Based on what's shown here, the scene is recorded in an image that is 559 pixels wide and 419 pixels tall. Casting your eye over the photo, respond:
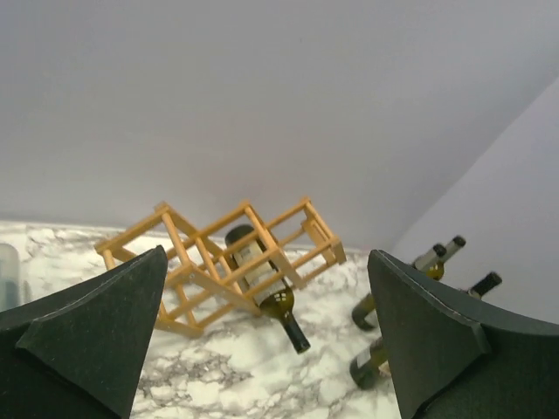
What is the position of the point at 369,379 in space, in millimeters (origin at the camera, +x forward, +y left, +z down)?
(705, -181, 343)

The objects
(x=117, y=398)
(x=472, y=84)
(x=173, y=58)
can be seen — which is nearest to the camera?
(x=117, y=398)

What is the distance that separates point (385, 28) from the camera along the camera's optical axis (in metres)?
0.595

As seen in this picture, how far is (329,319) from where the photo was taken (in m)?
0.828

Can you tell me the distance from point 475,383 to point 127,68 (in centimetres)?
59.8

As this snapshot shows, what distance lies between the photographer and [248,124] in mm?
662

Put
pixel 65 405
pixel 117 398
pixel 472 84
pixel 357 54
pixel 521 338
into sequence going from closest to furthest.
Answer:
1. pixel 521 338
2. pixel 65 405
3. pixel 117 398
4. pixel 357 54
5. pixel 472 84

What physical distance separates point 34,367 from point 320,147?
2.360 ft

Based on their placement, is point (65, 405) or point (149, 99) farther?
point (149, 99)

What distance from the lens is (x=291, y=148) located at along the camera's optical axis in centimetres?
73.5

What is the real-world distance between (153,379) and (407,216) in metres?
0.816

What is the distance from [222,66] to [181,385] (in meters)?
0.542

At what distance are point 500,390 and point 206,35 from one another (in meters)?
0.579

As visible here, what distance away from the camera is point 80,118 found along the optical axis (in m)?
0.562

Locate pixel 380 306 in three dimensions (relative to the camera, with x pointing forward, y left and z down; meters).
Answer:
(0.134, -0.038, 0.037)

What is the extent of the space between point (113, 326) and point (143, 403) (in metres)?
0.534

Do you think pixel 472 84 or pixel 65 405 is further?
pixel 472 84

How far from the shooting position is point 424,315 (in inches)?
3.69

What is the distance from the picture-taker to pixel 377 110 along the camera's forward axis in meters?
0.723

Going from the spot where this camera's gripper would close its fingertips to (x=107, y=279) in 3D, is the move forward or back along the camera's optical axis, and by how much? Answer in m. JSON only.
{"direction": "back", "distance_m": 0.044}

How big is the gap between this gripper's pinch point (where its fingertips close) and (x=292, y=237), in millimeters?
649

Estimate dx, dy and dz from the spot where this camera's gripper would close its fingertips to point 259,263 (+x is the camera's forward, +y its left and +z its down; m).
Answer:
(0.417, 0.030, 0.063)

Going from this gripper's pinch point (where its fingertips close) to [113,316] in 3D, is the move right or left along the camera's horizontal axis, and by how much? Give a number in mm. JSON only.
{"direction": "left", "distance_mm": 44}

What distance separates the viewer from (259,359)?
675 mm

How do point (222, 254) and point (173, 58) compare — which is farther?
point (222, 254)

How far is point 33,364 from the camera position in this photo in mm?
70

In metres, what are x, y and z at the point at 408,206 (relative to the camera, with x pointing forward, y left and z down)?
(1.012, -0.373, -0.022)
